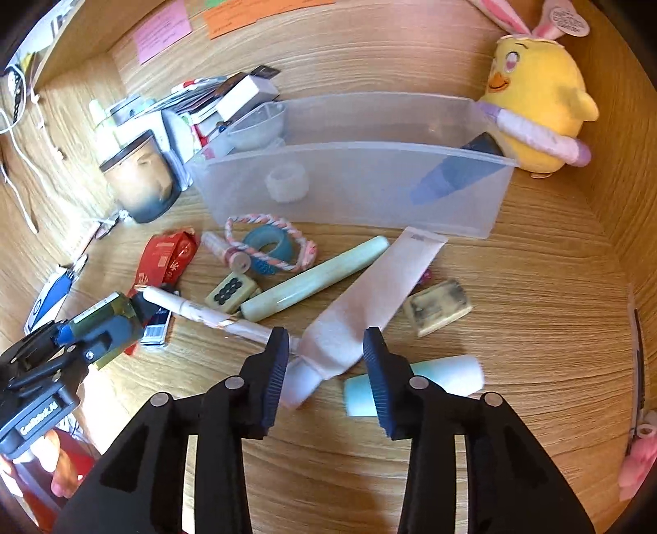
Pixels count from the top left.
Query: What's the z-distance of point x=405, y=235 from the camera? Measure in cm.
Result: 16.8 centimetres
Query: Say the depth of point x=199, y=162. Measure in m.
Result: 0.181 metres
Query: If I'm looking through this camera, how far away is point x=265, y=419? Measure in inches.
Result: 2.6 inches
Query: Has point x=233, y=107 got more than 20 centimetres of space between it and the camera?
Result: Yes
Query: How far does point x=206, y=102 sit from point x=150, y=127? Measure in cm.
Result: 8.9 centimetres
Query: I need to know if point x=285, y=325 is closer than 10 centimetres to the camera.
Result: No
